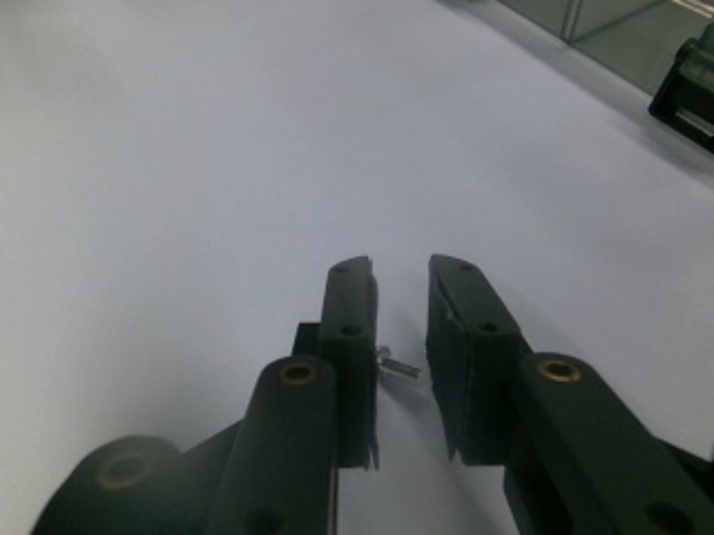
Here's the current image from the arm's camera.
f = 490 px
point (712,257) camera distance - 13 centimetres
